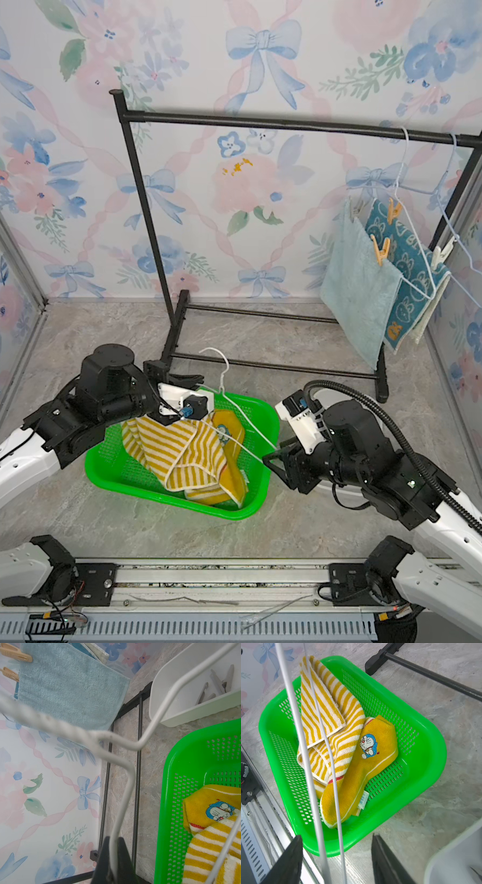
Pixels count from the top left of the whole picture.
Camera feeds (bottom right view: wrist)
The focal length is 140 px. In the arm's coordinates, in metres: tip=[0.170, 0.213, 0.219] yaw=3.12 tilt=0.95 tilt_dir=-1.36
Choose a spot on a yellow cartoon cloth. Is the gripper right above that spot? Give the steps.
Yellow cartoon cloth: pixel (366, 767)
Where the gripper would land: (375, 839)
Gap right in the image ~ -0.005 m
Gap up in the image ~ 0.126 m
Image right, in the arm's axes = (cos(yaw), sin(yaw)) = (cos(3.12), sin(3.12)) = (-1.000, 0.022)
Image up, in the arm's axes = (-sin(yaw), cos(yaw)) = (-0.022, -1.000)
Move = gap right * image right + gap up * image up = -0.005 * (-1.000, 0.022) + 0.126 * (-0.022, -1.000) = (0.002, -0.126) m
New position = tip + move = (0.170, 0.213) + (0.002, -0.126) = (0.172, 0.087) m
Length of the move = sqrt(0.002**2 + (-0.126)**2) = 0.126 m
Lined up (within 0.02 m)? 0.126 >= 0.02, so no
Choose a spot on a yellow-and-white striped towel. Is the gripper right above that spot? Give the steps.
Yellow-and-white striped towel: pixel (322, 706)
Where the gripper would land: (375, 839)
Gap right in the image ~ -0.075 m
Gap up in the image ~ 0.228 m
Image right, in the arm's axes = (cos(yaw), sin(yaw)) = (cos(3.12), sin(3.12)) = (-1.000, 0.022)
Image up, in the arm's axes = (-sin(yaw), cos(yaw)) = (-0.022, -1.000)
Move = gap right * image right + gap up * image up = -0.075 * (-1.000, 0.022) + 0.228 * (-0.022, -1.000) = (0.070, -0.230) m
New position = tip + move = (0.170, 0.213) + (0.070, -0.230) = (0.240, -0.017) m
Length of the move = sqrt(0.070**2 + (-0.230)**2) = 0.240 m
Lined up (within 0.02 m)? 0.240 >= 0.02, so no
